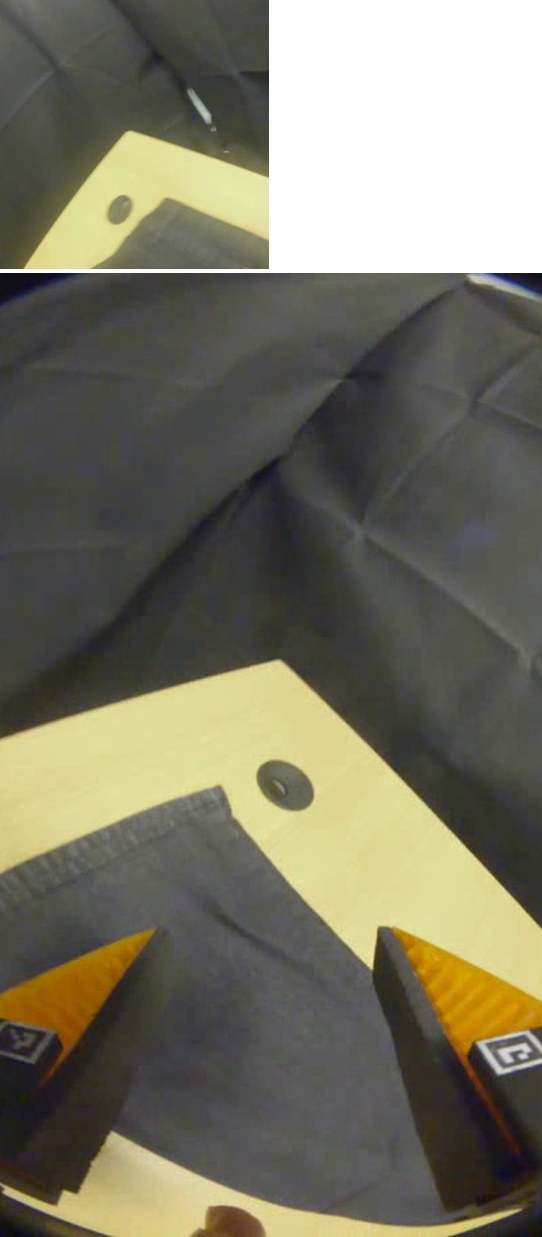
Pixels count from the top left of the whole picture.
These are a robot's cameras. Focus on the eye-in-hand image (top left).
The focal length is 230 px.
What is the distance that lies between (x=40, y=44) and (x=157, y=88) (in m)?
0.34

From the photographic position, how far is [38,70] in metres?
0.47

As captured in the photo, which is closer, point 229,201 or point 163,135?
point 229,201

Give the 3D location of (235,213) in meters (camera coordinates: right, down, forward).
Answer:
(0.116, 0.101, 0.230)

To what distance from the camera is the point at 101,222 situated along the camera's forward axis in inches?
13.90

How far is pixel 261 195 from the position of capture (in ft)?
0.74

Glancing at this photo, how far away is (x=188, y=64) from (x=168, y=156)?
0.29 metres

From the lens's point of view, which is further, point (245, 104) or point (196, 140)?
point (196, 140)

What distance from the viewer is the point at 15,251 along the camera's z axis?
49.3 cm

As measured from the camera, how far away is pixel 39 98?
0.48 m

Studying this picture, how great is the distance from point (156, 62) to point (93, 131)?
268 mm

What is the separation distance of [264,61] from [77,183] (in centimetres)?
53.6

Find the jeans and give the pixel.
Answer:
(188,266)

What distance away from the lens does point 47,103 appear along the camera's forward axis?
1.629 feet

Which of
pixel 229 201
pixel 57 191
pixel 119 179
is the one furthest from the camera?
pixel 57 191

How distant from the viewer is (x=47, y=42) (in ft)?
1.50

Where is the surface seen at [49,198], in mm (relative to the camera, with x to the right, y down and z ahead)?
(-224, 172, 538)

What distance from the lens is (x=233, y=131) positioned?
1.939ft
